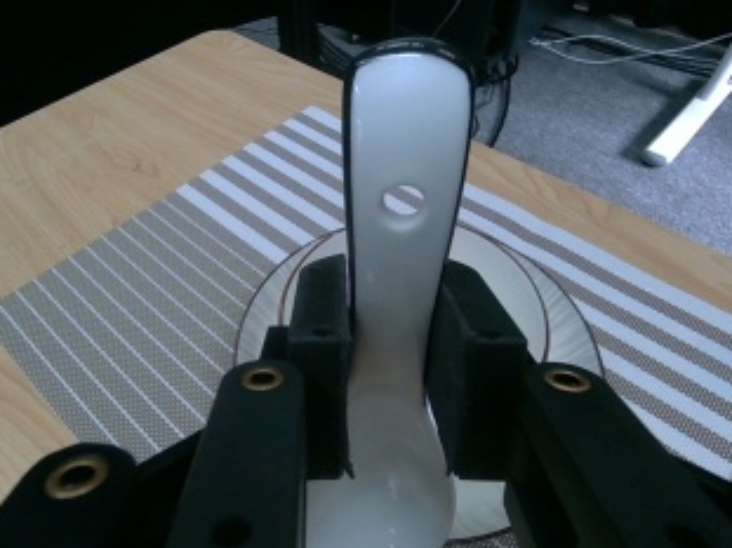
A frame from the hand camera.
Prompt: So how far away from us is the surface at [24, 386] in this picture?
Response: 273mm

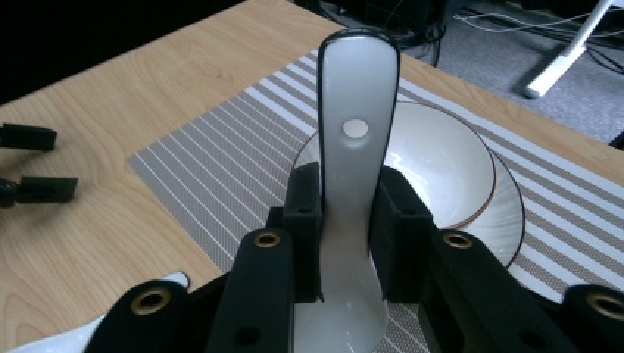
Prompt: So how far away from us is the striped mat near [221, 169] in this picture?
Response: 309mm

